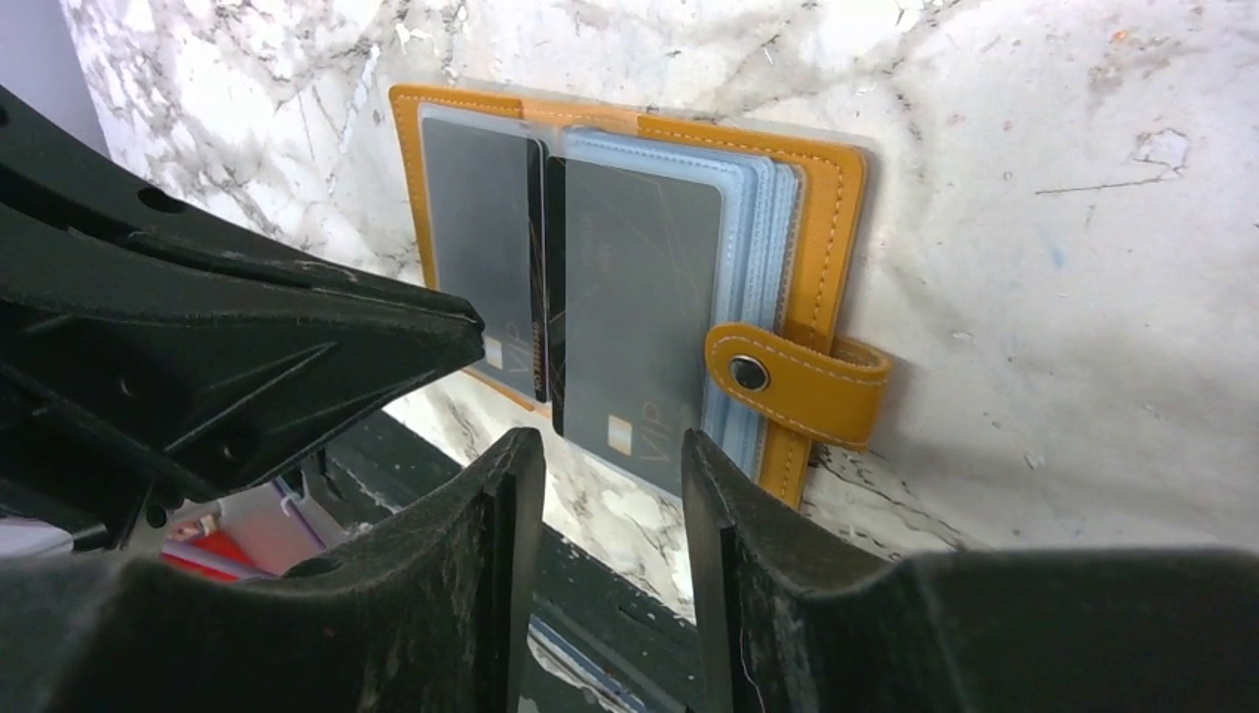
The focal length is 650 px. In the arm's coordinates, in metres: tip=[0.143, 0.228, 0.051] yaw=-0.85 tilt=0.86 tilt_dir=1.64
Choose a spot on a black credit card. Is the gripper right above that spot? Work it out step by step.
Black credit card: pixel (483, 164)
Going straight down, the gripper lands at: (684, 402)
Error right in the picture ≈ -0.075 m
Error up in the picture ≈ 0.055 m
Picture right, in the arm's axes = (cos(yaw), sin(yaw)) = (cos(-0.85), sin(-0.85)) = (0.660, -0.751)
Picture up, in the arm's axes = (-sin(yaw), cos(yaw)) = (0.751, 0.660)
Move = error right × picture right + error up × picture up = -0.075 × (0.660, -0.751) + 0.055 × (0.751, 0.660) = (-0.008, 0.093) m
Goal = tip + move = (0.143, 0.228) + (-0.008, 0.093) = (0.135, 0.321) m
Length of the move = √((-0.008)² + 0.093²) = 0.093 m
Lined up (within 0.02 m)? 0.093 ≥ 0.02, so no
